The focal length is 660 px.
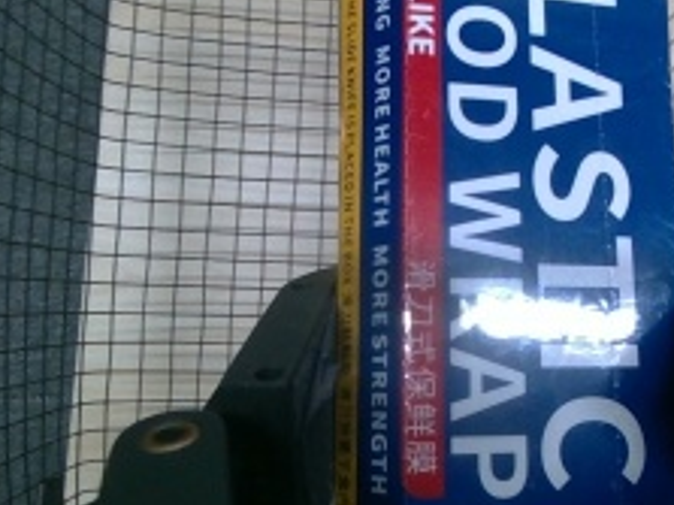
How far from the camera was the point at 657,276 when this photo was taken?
0.265 ft

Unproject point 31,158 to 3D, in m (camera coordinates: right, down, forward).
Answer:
(-0.115, -0.036, 0.273)

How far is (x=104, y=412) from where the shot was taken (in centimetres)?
34.6

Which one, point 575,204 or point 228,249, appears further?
point 228,249

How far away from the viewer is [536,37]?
87mm

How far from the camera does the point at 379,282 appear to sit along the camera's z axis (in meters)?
0.08

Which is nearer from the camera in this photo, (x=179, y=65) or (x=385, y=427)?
(x=385, y=427)

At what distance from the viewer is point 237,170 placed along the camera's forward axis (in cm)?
35.5

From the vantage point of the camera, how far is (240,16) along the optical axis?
36.1cm

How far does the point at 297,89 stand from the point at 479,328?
0.30 metres

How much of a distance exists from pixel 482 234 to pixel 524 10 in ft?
0.11

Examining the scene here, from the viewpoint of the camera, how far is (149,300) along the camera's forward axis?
350 millimetres

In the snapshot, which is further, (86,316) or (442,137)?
(86,316)

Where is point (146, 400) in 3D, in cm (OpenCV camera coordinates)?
(-9.4, 7.5, 34.7)

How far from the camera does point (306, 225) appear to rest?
353 mm

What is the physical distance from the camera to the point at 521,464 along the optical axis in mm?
73

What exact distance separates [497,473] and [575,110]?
48 mm

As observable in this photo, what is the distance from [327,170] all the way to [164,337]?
11.9 centimetres

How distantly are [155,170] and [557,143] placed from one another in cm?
29.8

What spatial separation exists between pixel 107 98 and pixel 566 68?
313mm

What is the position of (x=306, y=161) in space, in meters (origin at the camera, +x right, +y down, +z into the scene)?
(-0.015, -0.048, 0.355)
